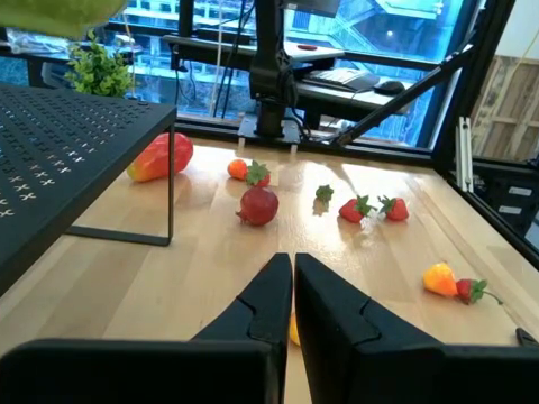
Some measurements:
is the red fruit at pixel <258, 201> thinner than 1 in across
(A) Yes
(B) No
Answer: B
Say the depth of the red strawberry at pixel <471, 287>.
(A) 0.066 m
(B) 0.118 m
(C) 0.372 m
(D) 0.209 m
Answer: C
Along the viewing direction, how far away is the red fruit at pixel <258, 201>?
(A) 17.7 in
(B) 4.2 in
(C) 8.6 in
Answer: A
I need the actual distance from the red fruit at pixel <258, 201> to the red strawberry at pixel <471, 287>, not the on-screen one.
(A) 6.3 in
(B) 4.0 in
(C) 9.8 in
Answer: C
